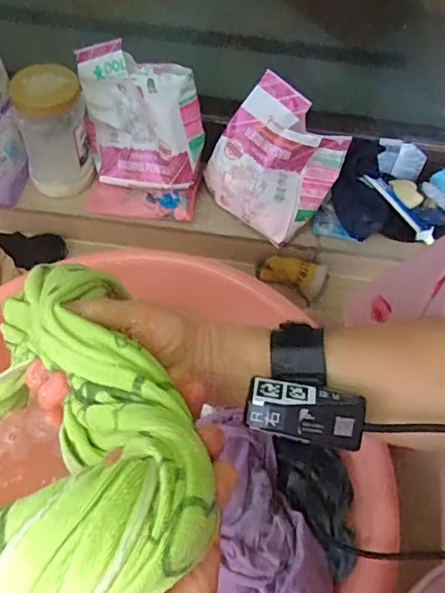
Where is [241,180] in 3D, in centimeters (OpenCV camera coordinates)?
(2.7, -16.9, 74.7)

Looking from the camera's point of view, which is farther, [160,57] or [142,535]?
[160,57]

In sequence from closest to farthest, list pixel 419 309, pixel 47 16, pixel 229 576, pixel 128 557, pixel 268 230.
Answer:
pixel 128 557 → pixel 229 576 → pixel 419 309 → pixel 268 230 → pixel 47 16

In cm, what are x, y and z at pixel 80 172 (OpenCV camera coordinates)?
(-21.7, -19.0, 77.6)

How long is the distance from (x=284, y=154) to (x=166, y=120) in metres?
0.17

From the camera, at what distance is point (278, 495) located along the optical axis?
494 mm

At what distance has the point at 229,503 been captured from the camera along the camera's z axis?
48.5 cm

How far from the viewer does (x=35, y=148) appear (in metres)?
0.73

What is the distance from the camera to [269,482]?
1.629 feet

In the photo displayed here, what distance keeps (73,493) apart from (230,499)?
287 millimetres

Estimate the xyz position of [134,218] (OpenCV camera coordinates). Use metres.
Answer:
(-0.137, -0.121, 0.796)

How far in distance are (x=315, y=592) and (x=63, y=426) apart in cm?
27.4

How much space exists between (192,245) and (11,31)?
0.70 m

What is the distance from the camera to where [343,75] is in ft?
3.48

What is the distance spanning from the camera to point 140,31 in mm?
1123

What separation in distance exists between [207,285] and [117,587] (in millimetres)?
429

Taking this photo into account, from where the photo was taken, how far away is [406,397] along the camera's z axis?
1.102 feet

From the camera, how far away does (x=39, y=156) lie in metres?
0.75

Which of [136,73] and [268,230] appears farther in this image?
[268,230]

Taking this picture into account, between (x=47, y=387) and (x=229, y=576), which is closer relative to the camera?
(x=47, y=387)

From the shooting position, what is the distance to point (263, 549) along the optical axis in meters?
0.46

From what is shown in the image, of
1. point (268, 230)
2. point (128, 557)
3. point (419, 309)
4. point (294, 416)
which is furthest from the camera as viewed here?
point (268, 230)

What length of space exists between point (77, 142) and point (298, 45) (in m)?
0.56
